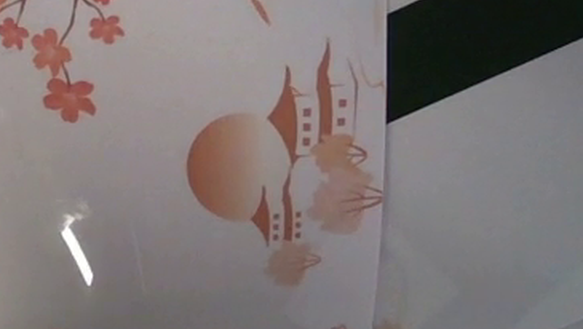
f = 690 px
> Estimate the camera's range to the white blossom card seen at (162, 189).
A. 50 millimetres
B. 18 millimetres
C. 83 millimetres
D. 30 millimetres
C.
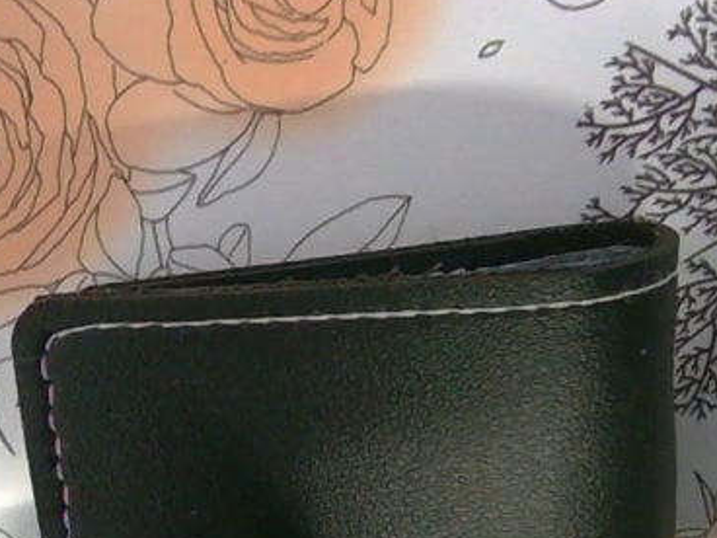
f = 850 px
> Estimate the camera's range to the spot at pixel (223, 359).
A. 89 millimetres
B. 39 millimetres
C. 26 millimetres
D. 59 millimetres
A.
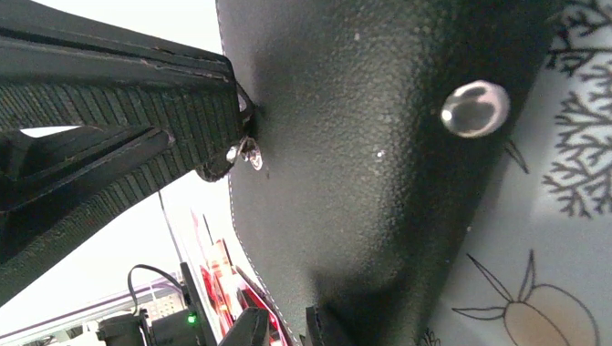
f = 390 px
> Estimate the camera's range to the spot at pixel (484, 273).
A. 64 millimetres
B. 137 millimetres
A.
